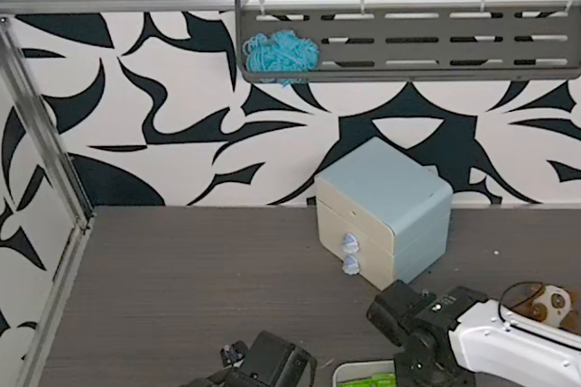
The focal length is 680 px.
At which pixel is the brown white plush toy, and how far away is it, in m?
(554, 305), 1.050 m
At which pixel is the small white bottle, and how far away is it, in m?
(352, 244), 1.062 m
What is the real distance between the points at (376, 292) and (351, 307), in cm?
31.9
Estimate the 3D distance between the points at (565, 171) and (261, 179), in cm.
54.0
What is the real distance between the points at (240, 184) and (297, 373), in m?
0.61
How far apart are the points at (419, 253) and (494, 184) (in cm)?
30.3
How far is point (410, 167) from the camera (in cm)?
106.6
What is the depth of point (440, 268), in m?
1.13
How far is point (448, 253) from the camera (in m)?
1.14
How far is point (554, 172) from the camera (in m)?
1.22
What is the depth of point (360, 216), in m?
1.02
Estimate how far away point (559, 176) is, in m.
1.23
